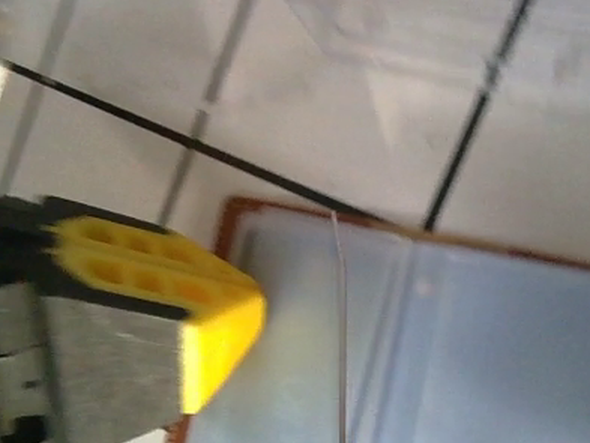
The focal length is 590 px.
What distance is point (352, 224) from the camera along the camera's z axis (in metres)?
0.190

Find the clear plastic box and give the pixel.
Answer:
(508, 35)

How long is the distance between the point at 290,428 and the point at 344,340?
3.4cm

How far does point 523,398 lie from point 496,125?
78 mm

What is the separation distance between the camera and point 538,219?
0.531 ft

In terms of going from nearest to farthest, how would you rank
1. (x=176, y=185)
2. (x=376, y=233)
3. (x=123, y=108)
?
1. (x=376, y=233)
2. (x=176, y=185)
3. (x=123, y=108)

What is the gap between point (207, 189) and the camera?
223mm

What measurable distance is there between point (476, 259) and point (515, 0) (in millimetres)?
76

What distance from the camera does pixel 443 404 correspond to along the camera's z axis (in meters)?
0.158

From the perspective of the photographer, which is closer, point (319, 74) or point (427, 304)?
point (427, 304)

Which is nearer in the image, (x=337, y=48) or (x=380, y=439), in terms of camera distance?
(x=380, y=439)

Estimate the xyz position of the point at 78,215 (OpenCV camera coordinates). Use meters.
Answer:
(-0.063, -0.001, 0.177)

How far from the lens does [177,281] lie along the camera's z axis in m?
0.167

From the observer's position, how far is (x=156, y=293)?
0.160 metres

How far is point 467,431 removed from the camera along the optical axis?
0.154 meters

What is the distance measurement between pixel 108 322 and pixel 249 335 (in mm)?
50

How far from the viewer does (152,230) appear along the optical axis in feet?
0.614

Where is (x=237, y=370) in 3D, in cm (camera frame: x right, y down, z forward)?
(-1.9, 4.9, 19.4)
